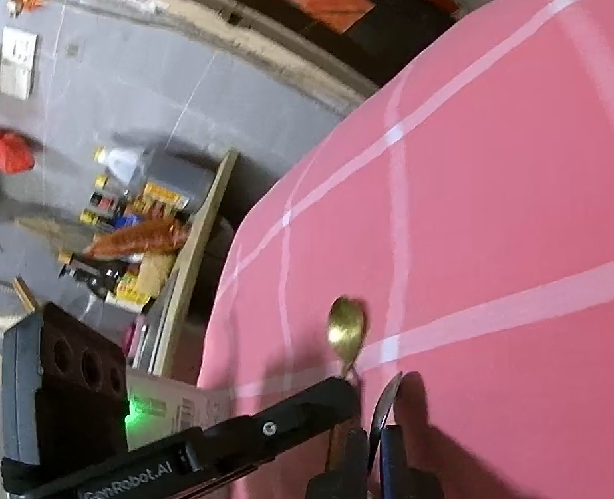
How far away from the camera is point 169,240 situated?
77.9 cm

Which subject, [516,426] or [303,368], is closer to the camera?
[516,426]

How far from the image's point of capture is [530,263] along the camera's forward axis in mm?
88

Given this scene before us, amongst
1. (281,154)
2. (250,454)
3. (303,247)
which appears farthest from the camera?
(281,154)

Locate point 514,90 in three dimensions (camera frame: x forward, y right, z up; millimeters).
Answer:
(110, 62, 53)

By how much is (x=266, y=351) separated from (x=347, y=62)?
577 millimetres

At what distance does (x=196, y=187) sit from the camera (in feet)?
2.504

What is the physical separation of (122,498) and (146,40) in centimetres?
68.3

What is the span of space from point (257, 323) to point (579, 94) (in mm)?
218

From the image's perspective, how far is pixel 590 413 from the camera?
0.199ft

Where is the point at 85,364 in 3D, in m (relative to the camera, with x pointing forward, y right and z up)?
(0.170, -0.108, -0.049)

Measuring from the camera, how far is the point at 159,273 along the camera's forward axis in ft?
2.670

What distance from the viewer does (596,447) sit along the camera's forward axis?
0.056m

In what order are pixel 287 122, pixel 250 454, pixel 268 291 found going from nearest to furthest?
pixel 250 454, pixel 268 291, pixel 287 122

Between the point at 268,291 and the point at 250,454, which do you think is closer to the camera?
the point at 250,454

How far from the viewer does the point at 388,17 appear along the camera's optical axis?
3.897ft

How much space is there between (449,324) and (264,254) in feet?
0.597

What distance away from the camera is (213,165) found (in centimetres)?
82.4

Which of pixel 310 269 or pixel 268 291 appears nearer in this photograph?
pixel 310 269

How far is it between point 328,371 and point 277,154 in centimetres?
66.2

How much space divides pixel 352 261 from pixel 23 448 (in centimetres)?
14.8

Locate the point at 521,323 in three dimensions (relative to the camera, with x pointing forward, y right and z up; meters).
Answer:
(0.085, 0.050, -0.016)

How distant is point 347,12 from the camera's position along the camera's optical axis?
47.45 inches
